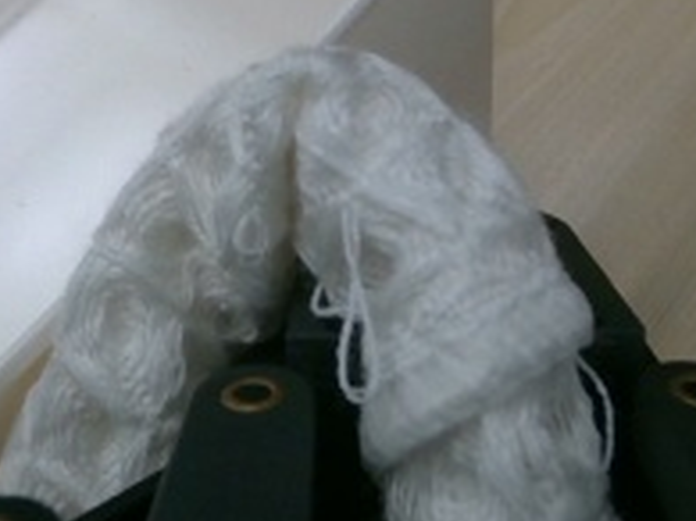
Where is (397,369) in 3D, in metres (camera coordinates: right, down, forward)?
(0.005, 0.010, 0.074)

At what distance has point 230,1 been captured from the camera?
0.915ft

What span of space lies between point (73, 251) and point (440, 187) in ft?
0.689

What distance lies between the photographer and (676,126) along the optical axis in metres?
0.243

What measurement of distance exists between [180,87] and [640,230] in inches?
6.70

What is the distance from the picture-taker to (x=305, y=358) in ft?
0.281

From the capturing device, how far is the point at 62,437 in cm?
9.2

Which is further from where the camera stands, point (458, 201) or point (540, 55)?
point (540, 55)

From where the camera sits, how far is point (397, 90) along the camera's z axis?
85 millimetres

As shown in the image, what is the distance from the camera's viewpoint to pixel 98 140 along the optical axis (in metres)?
0.283

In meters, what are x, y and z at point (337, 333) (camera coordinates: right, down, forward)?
(-0.001, 0.008, 0.084)

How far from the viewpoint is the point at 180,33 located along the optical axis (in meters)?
0.296

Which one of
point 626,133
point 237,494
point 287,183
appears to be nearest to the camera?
point 237,494

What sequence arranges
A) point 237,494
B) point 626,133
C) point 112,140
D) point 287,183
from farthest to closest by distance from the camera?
point 112,140
point 626,133
point 287,183
point 237,494

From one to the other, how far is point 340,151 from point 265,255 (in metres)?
0.016

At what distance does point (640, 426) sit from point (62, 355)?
0.064 meters

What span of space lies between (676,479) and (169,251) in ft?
0.187

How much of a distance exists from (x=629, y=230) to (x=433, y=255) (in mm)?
174

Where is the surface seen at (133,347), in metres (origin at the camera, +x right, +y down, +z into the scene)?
(-0.024, 0.010, 0.090)

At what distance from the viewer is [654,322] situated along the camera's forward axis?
0.219m

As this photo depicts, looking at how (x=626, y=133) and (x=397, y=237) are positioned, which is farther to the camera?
(x=626, y=133)

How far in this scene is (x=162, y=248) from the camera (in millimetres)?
89

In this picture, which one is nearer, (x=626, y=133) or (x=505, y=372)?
(x=505, y=372)
